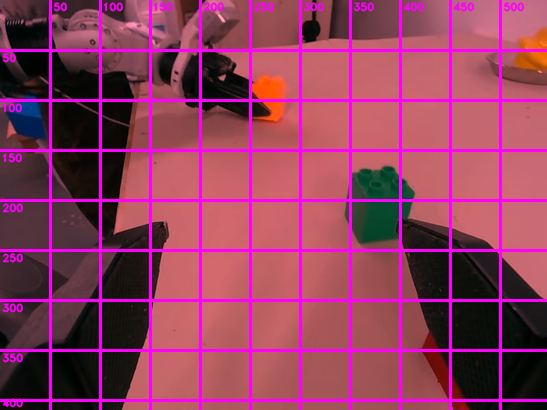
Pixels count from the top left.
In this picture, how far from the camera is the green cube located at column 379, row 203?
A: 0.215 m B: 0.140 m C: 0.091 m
A

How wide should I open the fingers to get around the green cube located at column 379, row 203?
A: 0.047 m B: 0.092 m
A

